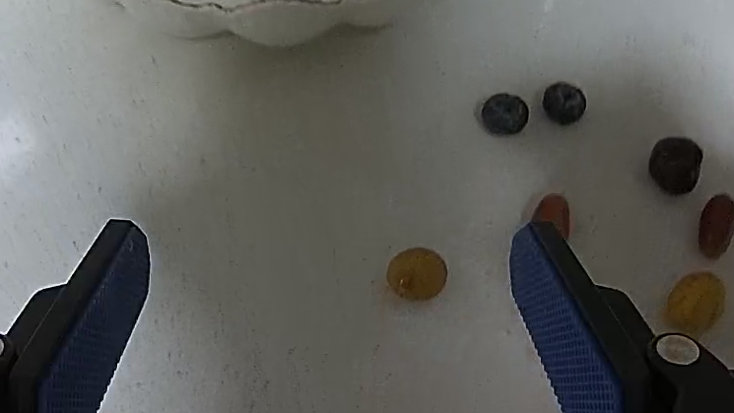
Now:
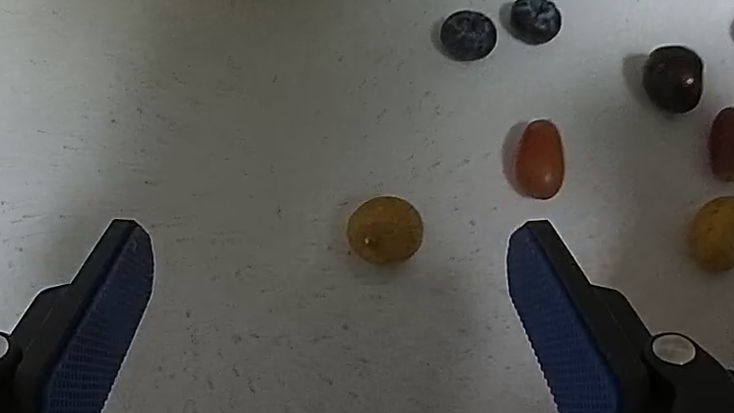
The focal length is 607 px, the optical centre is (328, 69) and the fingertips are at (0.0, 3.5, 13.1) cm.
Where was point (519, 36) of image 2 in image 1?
[548, 118]
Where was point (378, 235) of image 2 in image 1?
[411, 277]
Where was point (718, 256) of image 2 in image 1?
[687, 323]
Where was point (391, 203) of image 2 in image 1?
[424, 253]
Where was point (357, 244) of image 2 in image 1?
[394, 284]
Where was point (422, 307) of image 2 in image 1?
[443, 338]
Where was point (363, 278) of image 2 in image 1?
[395, 311]
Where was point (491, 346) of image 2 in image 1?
[503, 374]
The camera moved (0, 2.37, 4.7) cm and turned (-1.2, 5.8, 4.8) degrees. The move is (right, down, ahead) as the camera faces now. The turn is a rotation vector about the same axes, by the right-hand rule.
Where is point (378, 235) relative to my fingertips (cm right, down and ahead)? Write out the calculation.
In image 1: (411, 277)
Lens distortion: too large to triangulate
Depth by eye ≈ 17.8 cm
Right of the camera = (x - centre x) * depth / focal length = (378 - 328) * 17.8 / 607 = 1.5 cm
Down from the camera = (y - centre y) * depth / focal length = (235 - 69) * 17.8 / 607 = 4.9 cm
From the fingertips = (right, down, depth) - fingertips = (1.5, 4.9, 17.8) - (0.0, 3.5, 13.1) = (1.5, 1.4, 4.7) cm
Would the fingertips close on that exact spot? no
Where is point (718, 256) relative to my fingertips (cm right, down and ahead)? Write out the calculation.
In image 1: (687, 323)
Lens distortion: too large to triangulate
Depth by eye ≈ 17.1 cm
Right of the camera ≈ 13.5 cm
Down from the camera ≈ 6.5 cm
From the fingertips = (right, down, depth) - fingertips = (13.5, 6.5, 17.1) - (0.0, 3.5, 13.1) = (13.5, 3.0, 4.0) cm
Would the fingertips close on that exact spot? no
